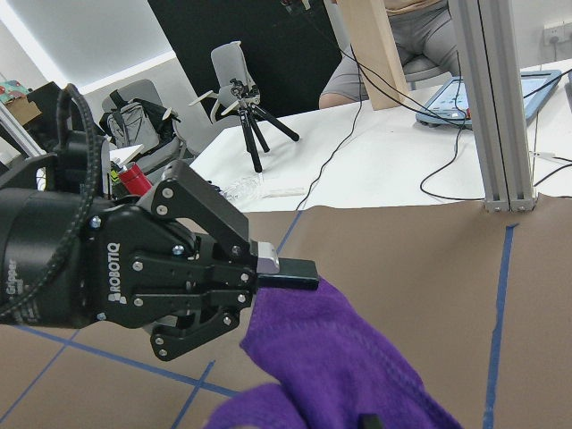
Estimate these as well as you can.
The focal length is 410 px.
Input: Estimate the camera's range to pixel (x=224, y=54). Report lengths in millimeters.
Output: approx. 2647 millimeters
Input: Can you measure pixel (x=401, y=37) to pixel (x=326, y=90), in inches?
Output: approx. 13 inches
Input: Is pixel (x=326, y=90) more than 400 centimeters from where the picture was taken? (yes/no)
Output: no
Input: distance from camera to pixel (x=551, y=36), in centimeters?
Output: approx. 208 centimeters
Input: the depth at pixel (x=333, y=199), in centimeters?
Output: approx. 105 centimeters
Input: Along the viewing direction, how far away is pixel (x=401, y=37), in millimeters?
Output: approx. 1509 millimeters
